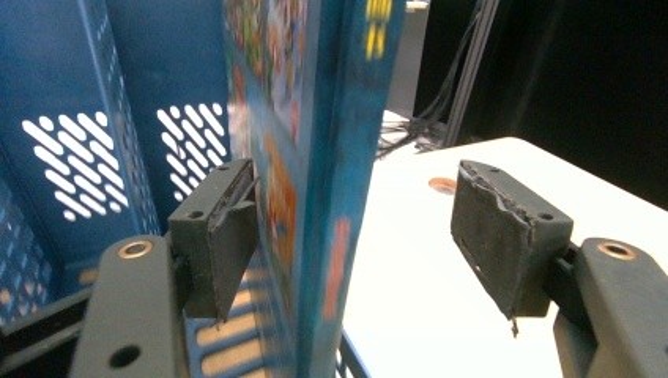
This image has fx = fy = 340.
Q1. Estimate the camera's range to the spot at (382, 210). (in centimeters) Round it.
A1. approximately 41 centimeters

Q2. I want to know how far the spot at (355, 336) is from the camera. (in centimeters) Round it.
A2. approximately 27 centimeters

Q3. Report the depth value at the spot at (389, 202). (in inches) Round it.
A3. approximately 17 inches

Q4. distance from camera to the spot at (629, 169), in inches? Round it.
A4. approximately 44 inches

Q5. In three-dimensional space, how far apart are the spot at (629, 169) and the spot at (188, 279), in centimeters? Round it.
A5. approximately 146 centimeters

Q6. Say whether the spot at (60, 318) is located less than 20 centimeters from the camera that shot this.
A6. yep

